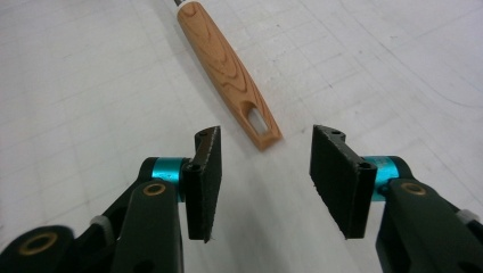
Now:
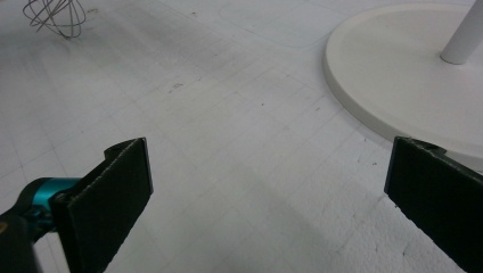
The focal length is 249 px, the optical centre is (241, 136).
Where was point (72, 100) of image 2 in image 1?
[117, 116]
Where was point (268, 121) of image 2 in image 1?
hidden
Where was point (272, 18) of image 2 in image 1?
[426, 29]
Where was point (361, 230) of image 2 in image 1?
out of view
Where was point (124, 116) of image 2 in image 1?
hidden
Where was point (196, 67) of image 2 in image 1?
[299, 103]
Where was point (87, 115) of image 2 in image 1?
[135, 152]
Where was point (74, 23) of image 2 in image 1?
out of view
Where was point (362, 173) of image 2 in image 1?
out of view
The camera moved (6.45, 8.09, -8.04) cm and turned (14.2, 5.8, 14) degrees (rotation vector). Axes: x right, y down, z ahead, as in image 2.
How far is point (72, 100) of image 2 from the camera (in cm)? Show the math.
In image 1: (117, 116)
Lens distortion: small
Corrected for the turn = (117, 116) rotated by (-14.2, -5.8, -14) degrees = (87, 215)
Disparity in y = 215 - 100 = 115 px
Pixels from centre = 215 - 136 = 79 px
Depth = (focal length * move down - pixels from centre * move ahead) / disparity = (249 * 8.09 - 79 * (-8.04)) / 115 = (2014.41 - (-635.16)) / 115 = 2649.57 / 115 = 23.0 cm
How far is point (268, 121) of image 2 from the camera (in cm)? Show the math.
In image 1: hidden, so can't triangulate
Depth ≈ 19.4 cm
